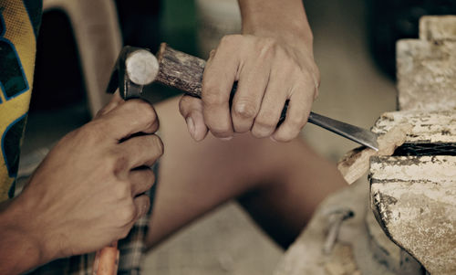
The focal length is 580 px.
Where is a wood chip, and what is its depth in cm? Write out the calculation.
Position in the image: (364, 154)
Endpoints: (342, 174), (411, 125)
Apparent span = sqrt((411 - 342)^2 + (174 - 125)^2) = 85 px
True span ≈ 7.5 cm
Depth = focal length * true span / apparent span = 580 * 7.5 / 85 = 51.2 cm
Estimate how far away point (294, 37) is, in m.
0.578
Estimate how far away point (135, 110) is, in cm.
51.4
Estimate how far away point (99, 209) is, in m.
0.507
